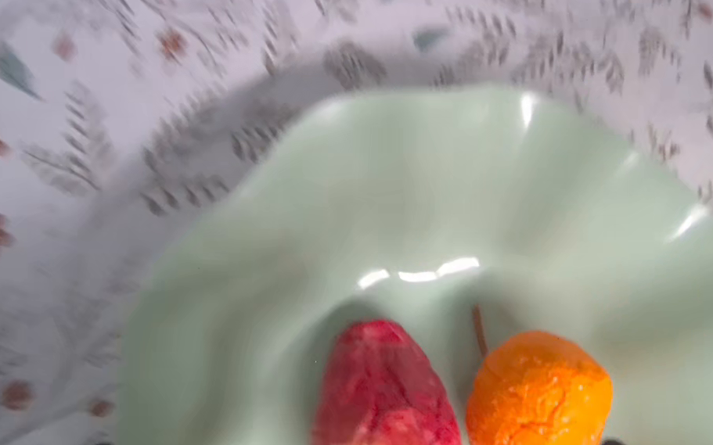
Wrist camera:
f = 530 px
Q: What's the distance from my viewpoint to pixel (x=448, y=59)? Tell me briefly.
A: Close to 26.0 cm.
Q: Locate a small orange with one point. If it isn't there, say 'missing'.
A: (x=538, y=413)
